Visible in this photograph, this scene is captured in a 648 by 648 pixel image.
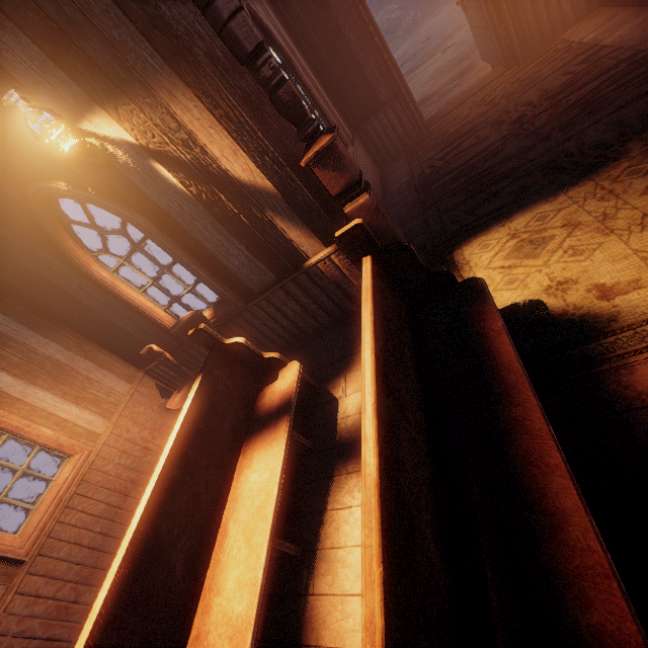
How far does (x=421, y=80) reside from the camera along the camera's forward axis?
1245 centimetres

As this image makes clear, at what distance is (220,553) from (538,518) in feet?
6.44

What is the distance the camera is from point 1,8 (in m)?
2.27

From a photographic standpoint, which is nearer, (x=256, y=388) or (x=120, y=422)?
(x=256, y=388)

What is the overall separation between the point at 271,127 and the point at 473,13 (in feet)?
17.9

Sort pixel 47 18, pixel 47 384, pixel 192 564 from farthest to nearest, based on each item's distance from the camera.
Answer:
1. pixel 47 384
2. pixel 47 18
3. pixel 192 564

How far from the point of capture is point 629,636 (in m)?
0.96

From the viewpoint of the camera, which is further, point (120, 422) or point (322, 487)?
point (120, 422)

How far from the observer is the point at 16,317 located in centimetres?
418

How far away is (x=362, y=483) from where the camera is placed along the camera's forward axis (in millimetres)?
1149

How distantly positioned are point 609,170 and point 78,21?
4226 millimetres

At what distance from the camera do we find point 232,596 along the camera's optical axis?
1918 mm

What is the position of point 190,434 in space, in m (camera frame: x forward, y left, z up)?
(2.46, 1.01, -0.84)

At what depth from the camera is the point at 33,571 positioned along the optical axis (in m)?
3.38

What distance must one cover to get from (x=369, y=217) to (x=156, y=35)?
2081 millimetres

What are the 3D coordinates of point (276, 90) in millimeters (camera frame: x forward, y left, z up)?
(2516, 366, 1812)

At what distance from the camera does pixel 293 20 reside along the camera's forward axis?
513 cm

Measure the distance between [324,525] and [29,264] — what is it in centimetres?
440

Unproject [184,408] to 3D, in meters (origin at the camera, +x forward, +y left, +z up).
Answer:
(2.54, 1.09, -0.66)

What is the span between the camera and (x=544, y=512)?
1254 millimetres

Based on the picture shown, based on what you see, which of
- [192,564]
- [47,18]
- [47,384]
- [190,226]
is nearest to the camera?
[192,564]

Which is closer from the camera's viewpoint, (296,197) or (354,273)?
(296,197)

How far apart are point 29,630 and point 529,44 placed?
9777 millimetres
